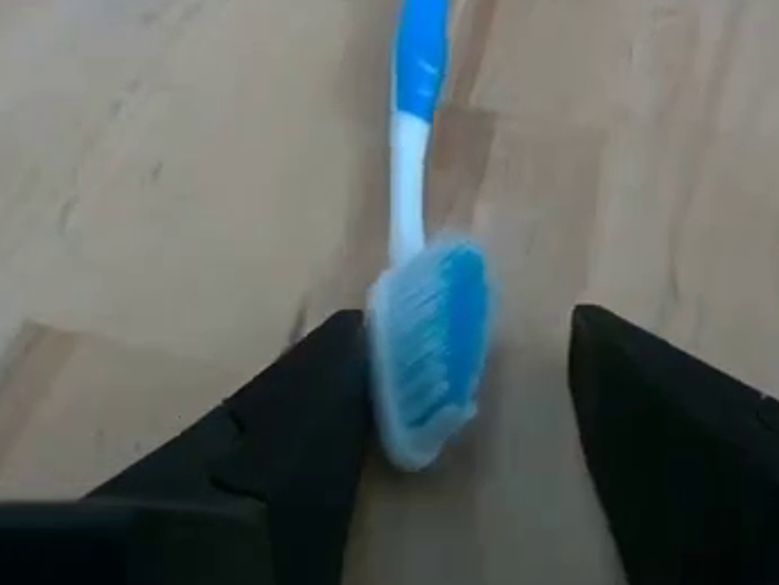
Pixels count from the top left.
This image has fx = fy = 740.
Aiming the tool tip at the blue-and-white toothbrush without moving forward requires 0.8 cm left and 0.9 cm up.
